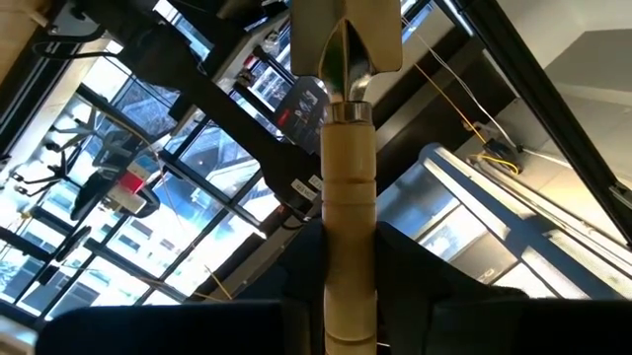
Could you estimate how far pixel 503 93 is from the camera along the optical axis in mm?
3273

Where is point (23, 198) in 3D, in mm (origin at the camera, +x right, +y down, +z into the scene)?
(-2884, 195, 3052)

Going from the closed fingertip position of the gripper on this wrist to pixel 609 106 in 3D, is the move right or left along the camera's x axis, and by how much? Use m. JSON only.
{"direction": "right", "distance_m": 2.082}

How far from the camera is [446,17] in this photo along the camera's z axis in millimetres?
3097

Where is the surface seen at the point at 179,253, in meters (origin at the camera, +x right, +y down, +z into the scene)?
(-1.806, 0.952, 4.016)

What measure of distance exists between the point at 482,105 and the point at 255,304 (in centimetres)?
375.9

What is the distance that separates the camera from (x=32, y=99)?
48.1 cm

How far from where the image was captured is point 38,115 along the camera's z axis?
1.765ft

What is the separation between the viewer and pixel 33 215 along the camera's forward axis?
349.4 centimetres

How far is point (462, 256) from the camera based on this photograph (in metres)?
2.188

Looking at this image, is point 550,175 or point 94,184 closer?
point 550,175

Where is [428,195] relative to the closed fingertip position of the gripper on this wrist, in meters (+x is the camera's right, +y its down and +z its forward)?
(0.978, 0.144, 2.895)

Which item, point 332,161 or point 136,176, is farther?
point 136,176

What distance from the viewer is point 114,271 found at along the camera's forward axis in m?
4.049

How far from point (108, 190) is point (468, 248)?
2439mm

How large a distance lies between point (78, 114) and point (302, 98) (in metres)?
2.586

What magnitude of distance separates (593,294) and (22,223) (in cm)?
467.9

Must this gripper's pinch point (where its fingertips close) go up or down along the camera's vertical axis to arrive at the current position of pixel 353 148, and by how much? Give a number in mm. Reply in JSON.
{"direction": "up", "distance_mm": 27}

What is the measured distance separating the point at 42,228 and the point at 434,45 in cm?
461.9

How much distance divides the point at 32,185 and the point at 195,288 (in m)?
2.104

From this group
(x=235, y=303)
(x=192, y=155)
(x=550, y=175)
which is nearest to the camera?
(x=235, y=303)

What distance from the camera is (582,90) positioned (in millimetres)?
2470

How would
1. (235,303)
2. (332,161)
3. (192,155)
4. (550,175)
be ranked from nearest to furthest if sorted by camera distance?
1. (235,303)
2. (332,161)
3. (550,175)
4. (192,155)

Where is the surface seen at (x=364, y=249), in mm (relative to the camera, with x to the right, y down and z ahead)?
(12, 21, 95)

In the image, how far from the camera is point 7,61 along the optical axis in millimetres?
406

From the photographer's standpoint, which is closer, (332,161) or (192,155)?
(332,161)

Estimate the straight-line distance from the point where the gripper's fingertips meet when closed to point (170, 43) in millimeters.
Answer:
424
